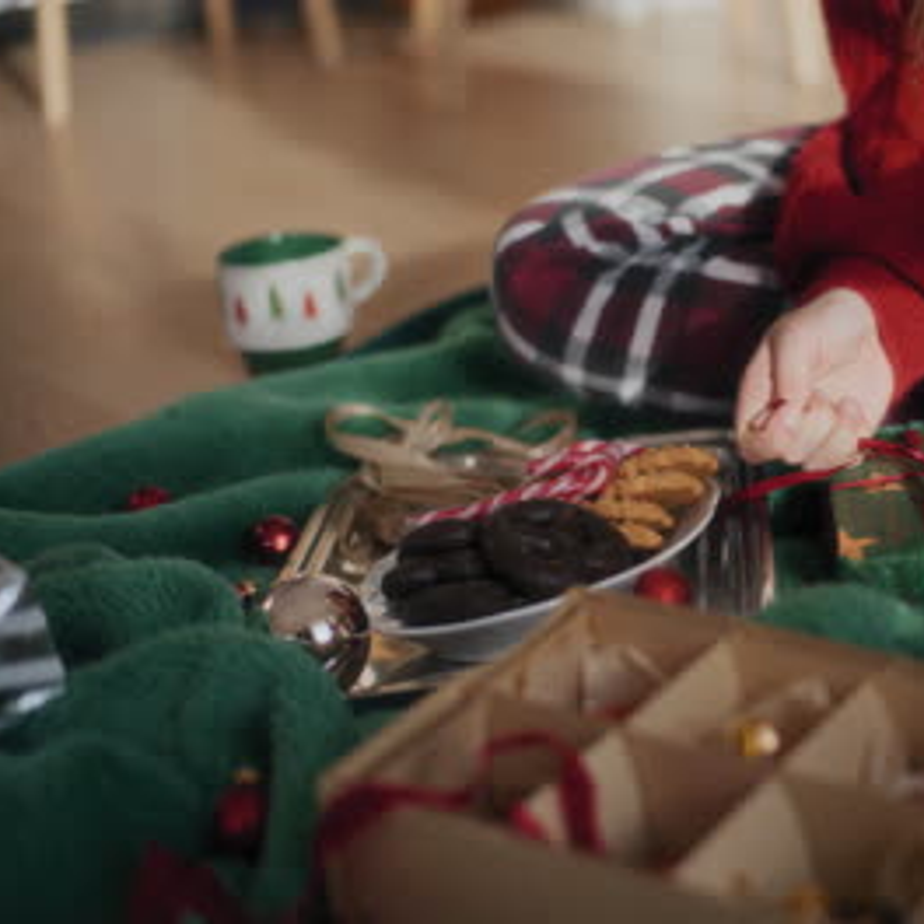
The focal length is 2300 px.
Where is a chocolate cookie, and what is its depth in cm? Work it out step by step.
Location: (551, 547)
Edges: (481, 540), (631, 554)
Apparent size = sqrt((631 - 481)^2 + (554 - 540)^2) = 151 px
True size: about 8.0 cm
Depth = focal length * true size / apparent size = 2300 * 8.0 / 151 = 121.9 cm
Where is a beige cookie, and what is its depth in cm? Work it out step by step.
Location: (673, 460)
Edges: (624, 463), (715, 460)
Apparent size = sqrt((715 - 624)^2 + (463 - 460)^2) = 91 px
True size: about 5.2 cm
Depth = focal length * true size / apparent size = 2300 * 5.2 / 91 = 131.4 cm
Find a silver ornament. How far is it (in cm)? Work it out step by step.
Location: (323, 624)
Edges: (278, 582), (365, 663)
Apparent size = sqrt((365 - 278)^2 + (663 - 582)^2) = 119 px
True size: about 6.3 cm
Depth = focal length * true size / apparent size = 2300 * 6.3 / 119 = 121.8 cm
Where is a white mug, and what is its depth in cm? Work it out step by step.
Location: (295, 295)
Edges: (225, 327), (386, 257)
Apparent size = sqrt((386 - 225)^2 + (327 - 257)^2) = 176 px
True size: about 13.0 cm
Depth = focal length * true size / apparent size = 2300 * 13.0 / 176 = 169.9 cm
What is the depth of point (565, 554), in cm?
121.1
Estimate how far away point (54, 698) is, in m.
1.135
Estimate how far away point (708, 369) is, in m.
1.493
